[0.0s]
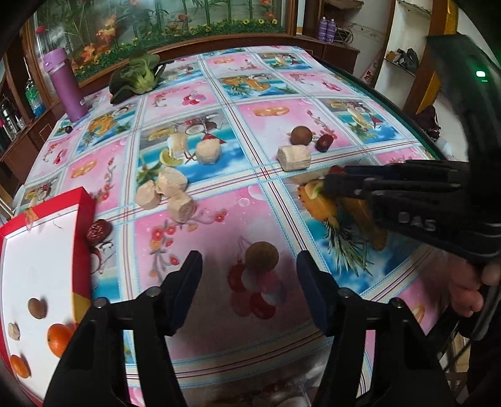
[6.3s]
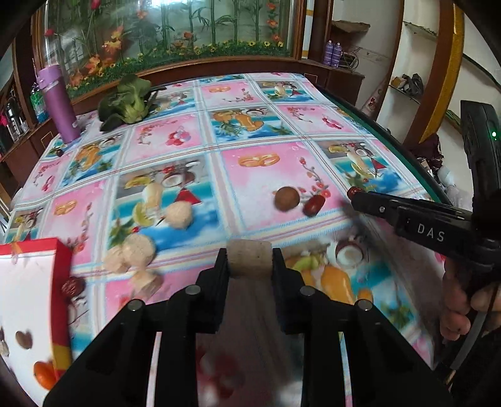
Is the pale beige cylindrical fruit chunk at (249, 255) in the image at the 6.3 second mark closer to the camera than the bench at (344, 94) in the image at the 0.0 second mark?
yes
